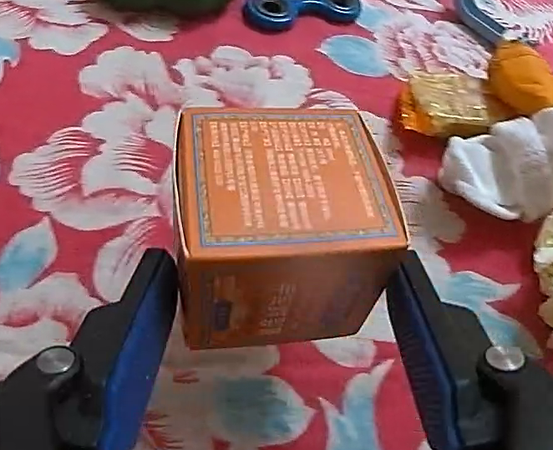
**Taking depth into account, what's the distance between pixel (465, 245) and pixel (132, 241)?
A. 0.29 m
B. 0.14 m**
B

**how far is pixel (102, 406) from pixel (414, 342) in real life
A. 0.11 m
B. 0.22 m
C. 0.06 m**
C

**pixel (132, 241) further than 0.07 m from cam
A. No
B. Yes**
B

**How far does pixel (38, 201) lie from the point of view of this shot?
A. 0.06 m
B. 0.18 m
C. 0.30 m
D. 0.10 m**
B

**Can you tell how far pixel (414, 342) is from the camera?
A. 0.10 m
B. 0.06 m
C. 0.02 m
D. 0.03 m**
A

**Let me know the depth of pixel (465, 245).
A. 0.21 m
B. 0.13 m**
A

